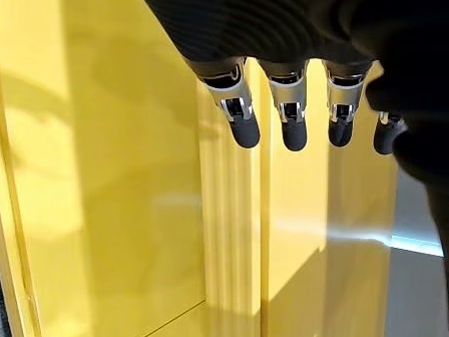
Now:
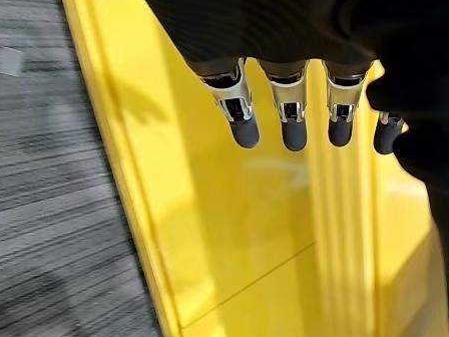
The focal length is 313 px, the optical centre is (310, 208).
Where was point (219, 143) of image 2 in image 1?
[123, 179]
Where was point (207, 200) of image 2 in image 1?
[101, 239]
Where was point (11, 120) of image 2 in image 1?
out of view
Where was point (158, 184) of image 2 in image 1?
[39, 220]
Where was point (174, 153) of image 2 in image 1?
[64, 187]
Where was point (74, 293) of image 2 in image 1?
out of view
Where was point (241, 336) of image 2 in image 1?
out of view
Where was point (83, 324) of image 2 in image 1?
out of view
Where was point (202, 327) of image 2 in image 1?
out of view
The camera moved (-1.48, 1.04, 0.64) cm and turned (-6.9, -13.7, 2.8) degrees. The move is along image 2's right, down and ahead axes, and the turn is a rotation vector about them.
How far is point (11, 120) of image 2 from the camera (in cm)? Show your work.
Match in image 1: out of view, so can't triangulate
Depth by eye: about 40.8 cm
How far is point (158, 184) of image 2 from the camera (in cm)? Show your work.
Match in image 1: (39, 220)
Lens distortion: small
Corrected for the turn = (39, 220) rotated by (6.9, 13.7, -2.8) degrees = (149, 193)
Shift in x = 149 - 158 = -9 px, too small to triangulate
Depth by eye: about 39.3 cm
